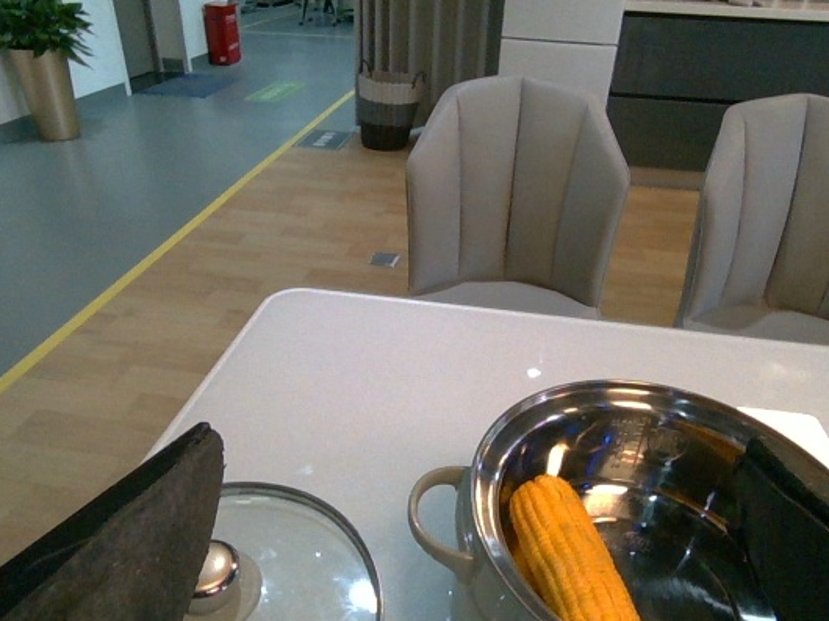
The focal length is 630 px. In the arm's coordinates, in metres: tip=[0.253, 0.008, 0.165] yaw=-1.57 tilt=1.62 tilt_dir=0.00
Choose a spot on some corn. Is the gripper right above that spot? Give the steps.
Corn: at (568, 560)
Going straight down, the gripper lands: below the picture
Offset right in the picture: about 0.089 m
Offset up in the picture: about 0.184 m
Picture right, in the arm's axes = (cos(yaw), sin(yaw)) = (cos(-1.57), sin(-1.57)) = (0.001, -1.000)
Picture up, in the arm's axes = (-sin(yaw), cos(yaw)) = (1.000, 0.001)
Move = offset right * picture right + offset up * picture up = 0.089 * (0.001, -1.000) + 0.184 * (1.000, 0.001) = (0.184, -0.089) m
Target = tip + move = (0.253, 0.008) + (0.184, -0.089) = (0.437, -0.081) m
Distance to move = sqrt(0.184^2 + (-0.089)^2) = 0.204 m
Lined up (within 0.02 m)? 0.204 >= 0.02, so no
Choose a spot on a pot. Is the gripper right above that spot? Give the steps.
Pot: at (648, 451)
Going straight down, the gripper lands: below the picture
Offset right in the picture: about 0.170 m
Offset up in the picture: about 0.284 m
Picture right, in the arm's axes = (cos(yaw), sin(yaw)) = (cos(-1.57), sin(-1.57)) = (0.001, -1.000)
Picture up, in the arm's axes = (-sin(yaw), cos(yaw)) = (1.000, 0.001)
Move = offset right * picture right + offset up * picture up = 0.170 * (0.001, -1.000) + 0.284 * (1.000, 0.001) = (0.284, -0.170) m
Target = tip + move = (0.253, 0.008) + (0.284, -0.170) = (0.537, -0.162) m
Distance to move = sqrt(0.284^2 + (-0.170)^2) = 0.331 m
Lined up (within 0.02 m)? 0.331 >= 0.02, so no
